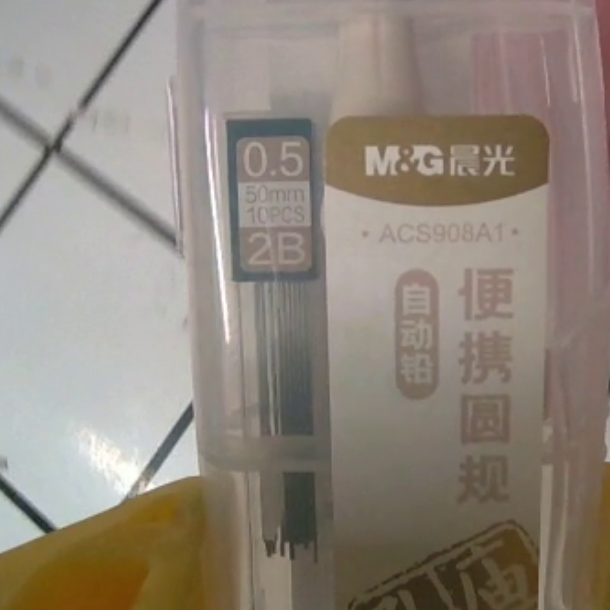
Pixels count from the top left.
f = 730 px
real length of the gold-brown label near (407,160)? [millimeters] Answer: 21 mm
